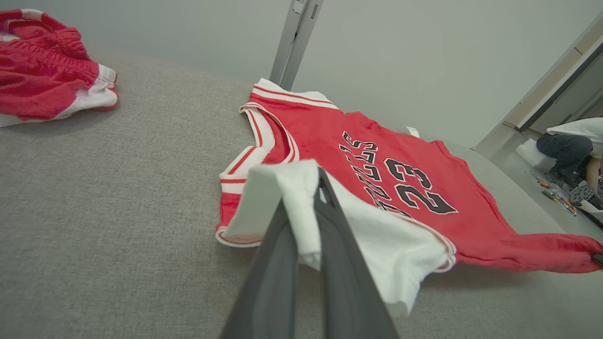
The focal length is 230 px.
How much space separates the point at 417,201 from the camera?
289 mm

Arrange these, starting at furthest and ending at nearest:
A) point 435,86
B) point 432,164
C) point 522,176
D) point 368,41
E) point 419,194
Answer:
point 522,176 > point 435,86 > point 368,41 > point 432,164 > point 419,194

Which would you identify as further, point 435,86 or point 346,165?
point 435,86

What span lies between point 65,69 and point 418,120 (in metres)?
1.002

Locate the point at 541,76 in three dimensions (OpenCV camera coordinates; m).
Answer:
(0.952, -0.344, 0.861)

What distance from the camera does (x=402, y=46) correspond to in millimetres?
710

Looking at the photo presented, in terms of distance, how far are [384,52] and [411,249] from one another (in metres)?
0.732

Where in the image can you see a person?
(570,141)

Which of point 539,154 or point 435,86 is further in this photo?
point 539,154

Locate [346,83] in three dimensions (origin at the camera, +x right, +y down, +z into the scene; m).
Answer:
(0.148, -0.267, 0.762)

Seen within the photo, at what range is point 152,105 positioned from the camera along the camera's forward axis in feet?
0.835

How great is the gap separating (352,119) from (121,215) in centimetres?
32.7

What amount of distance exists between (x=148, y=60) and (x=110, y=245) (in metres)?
0.302

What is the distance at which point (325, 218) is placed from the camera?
0.076 meters

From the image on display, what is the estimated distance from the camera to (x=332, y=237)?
7.0cm

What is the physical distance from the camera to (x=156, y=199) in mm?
178

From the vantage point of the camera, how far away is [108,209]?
6.31 inches

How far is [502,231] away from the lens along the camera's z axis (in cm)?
32.0
